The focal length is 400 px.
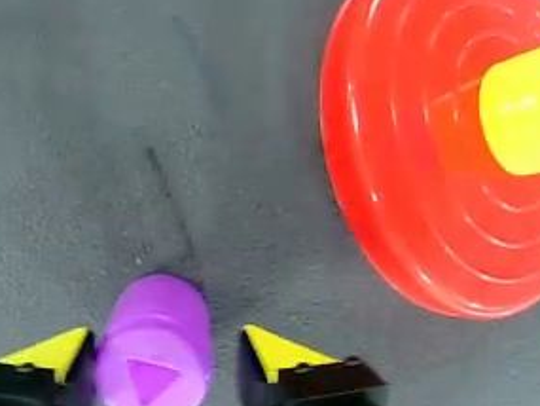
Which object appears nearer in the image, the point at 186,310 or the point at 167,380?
the point at 167,380

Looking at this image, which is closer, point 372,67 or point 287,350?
point 287,350

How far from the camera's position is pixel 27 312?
0.136 m

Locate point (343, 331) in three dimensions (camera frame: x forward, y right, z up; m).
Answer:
(0.160, 0.032, -0.053)

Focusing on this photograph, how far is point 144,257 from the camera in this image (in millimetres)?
144

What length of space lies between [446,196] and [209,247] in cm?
9.2

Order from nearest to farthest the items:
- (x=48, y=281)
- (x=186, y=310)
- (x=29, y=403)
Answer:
(x=29, y=403), (x=186, y=310), (x=48, y=281)

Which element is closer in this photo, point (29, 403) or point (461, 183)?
point (29, 403)

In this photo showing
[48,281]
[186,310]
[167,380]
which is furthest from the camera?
[48,281]

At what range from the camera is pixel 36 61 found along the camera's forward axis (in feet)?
0.437

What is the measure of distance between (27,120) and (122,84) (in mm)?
41

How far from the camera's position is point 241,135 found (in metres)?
0.149

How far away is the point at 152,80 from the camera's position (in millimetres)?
143

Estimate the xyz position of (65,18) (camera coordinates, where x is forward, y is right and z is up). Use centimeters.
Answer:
(13.5, -8.0, 7.6)

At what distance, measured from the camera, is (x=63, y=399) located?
7.4 cm

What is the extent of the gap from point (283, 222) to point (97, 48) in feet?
0.327

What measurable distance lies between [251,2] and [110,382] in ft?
0.474

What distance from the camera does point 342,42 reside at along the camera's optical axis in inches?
5.60

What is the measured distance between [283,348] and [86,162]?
98 millimetres

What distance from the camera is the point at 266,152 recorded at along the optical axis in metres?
0.151

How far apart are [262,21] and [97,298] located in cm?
12.8

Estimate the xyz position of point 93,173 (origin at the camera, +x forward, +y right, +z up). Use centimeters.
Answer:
(14.0, -6.5, 1.1)

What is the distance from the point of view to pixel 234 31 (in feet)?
0.485
